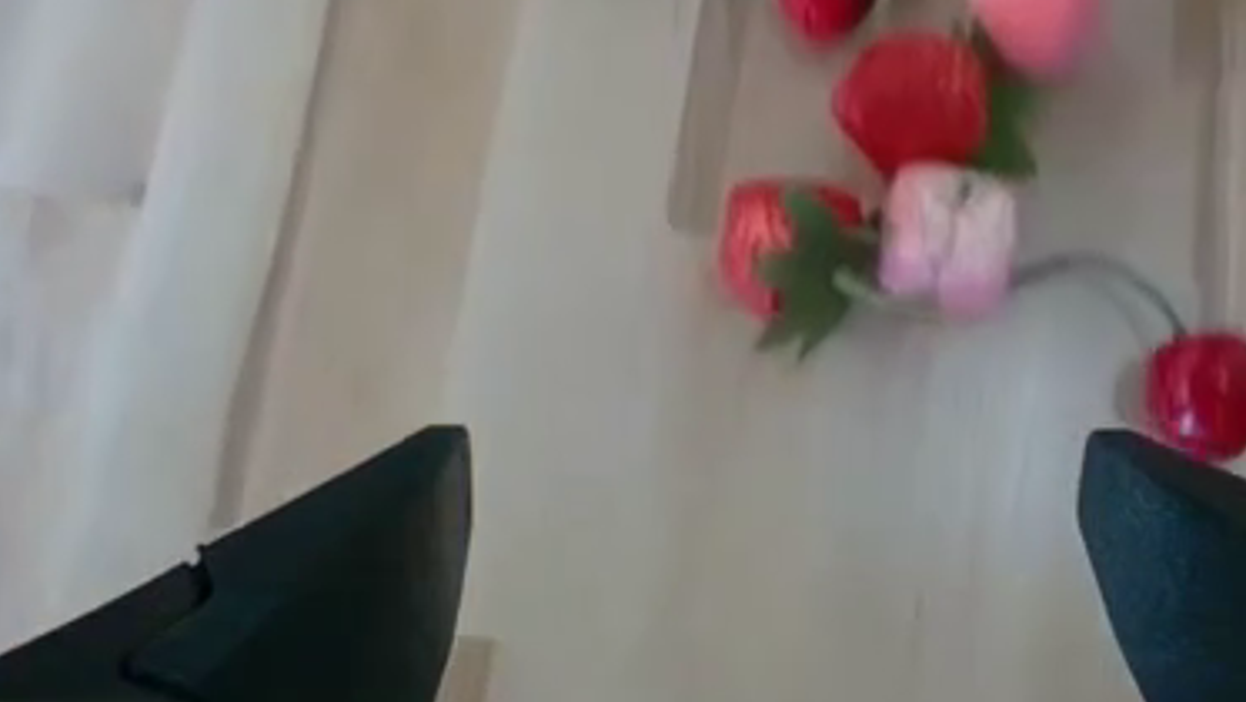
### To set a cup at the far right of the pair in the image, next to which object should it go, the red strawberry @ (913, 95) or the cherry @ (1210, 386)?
the cherry

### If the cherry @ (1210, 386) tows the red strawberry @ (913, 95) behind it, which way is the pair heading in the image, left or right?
right

